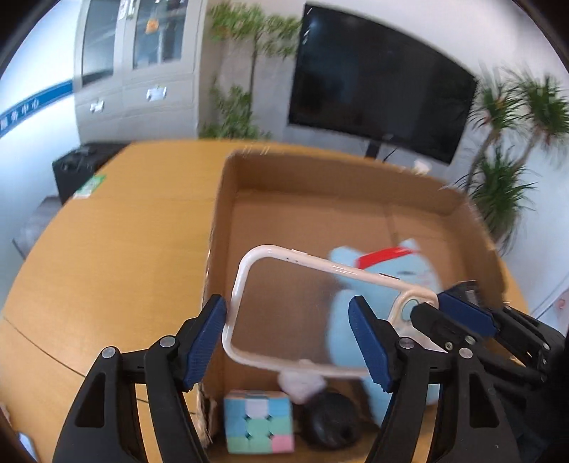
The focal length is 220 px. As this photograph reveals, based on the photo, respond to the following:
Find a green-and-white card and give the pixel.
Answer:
(91, 187)

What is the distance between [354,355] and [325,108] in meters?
1.058

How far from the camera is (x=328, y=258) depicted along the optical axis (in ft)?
0.902

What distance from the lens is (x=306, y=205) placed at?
32.2 centimetres

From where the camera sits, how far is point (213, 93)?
908mm

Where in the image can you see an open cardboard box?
(228,199)

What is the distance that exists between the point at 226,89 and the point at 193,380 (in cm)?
134.5

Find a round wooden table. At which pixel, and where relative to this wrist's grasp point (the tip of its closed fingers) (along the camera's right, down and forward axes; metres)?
[107,242], offset (-0.333, -0.032, 0.184)

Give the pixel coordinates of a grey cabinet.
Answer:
(135, 71)

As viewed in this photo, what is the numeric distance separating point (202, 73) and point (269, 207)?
845 mm

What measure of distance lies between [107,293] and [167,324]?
0.121 metres

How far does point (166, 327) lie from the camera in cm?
23.7

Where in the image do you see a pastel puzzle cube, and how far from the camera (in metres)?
(260, 422), 0.123 metres

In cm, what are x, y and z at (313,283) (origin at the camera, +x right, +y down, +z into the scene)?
(3.3, 4.9, 24.9)

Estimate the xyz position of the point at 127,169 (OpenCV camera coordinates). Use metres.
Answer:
(-0.472, -0.214, 0.510)

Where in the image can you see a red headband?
(384, 257)

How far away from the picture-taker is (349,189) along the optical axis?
1.062 feet

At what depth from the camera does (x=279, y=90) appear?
1.053m

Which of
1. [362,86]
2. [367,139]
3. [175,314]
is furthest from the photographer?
[367,139]

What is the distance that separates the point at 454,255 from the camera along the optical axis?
1.016 feet

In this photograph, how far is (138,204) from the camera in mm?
402

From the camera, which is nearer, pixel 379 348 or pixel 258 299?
pixel 379 348

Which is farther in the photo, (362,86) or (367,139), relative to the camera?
(367,139)
